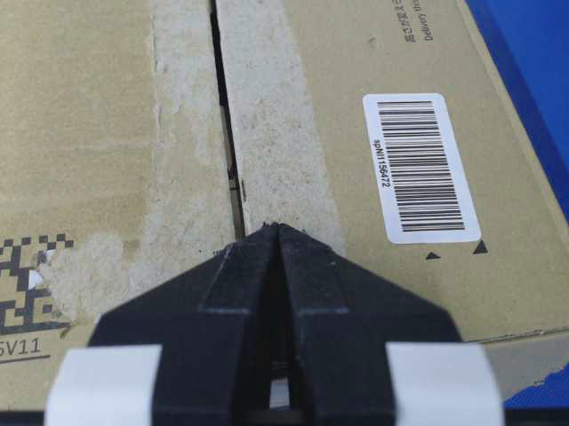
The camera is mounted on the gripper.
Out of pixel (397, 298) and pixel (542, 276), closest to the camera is pixel (397, 298).
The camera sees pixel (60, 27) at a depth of 20cm.
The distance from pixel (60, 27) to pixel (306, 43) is 8cm.
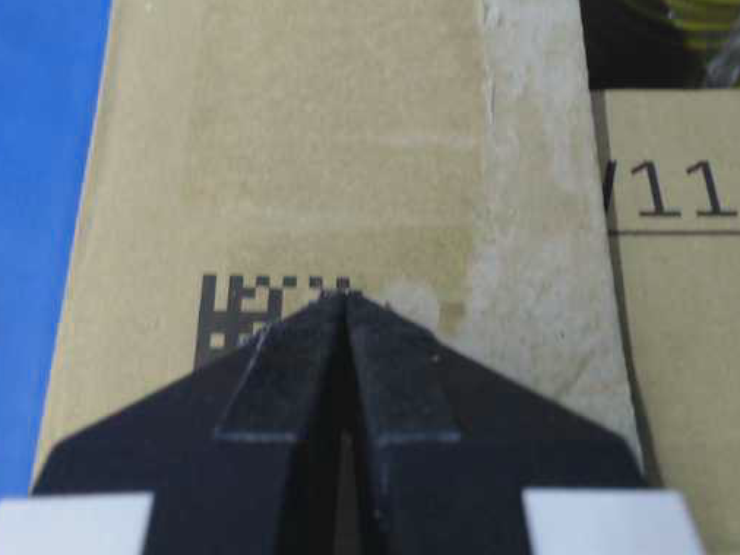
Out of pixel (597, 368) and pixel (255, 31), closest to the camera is pixel (597, 368).
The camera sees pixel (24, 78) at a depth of 33cm.
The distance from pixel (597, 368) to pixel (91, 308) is 8cm.
